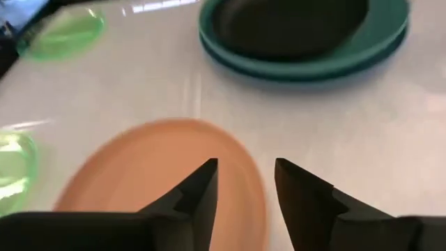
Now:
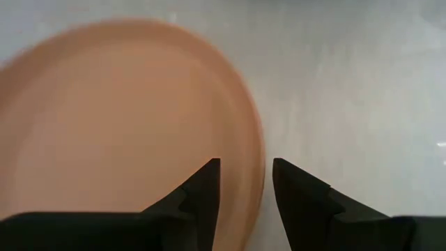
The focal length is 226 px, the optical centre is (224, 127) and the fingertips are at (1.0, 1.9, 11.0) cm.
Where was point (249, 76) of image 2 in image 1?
[261, 154]
